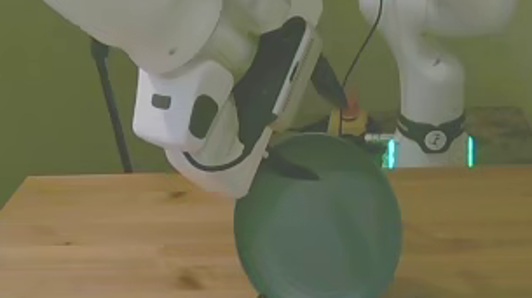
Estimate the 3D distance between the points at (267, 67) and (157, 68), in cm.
10.8
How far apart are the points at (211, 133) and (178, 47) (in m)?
0.076
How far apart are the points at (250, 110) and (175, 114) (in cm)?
8.0
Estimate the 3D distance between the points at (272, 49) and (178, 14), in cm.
12.1
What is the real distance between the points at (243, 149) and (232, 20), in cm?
11.5
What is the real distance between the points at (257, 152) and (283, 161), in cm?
3.7
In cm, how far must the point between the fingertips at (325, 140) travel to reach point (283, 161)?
7.4
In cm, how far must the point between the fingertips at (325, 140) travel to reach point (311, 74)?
7.8
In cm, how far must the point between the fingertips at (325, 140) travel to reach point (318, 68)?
8.0
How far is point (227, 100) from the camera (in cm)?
53.2
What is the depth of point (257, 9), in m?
0.543
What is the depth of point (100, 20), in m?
0.436
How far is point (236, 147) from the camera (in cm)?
56.3
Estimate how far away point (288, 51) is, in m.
0.582
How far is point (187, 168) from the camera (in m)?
0.538
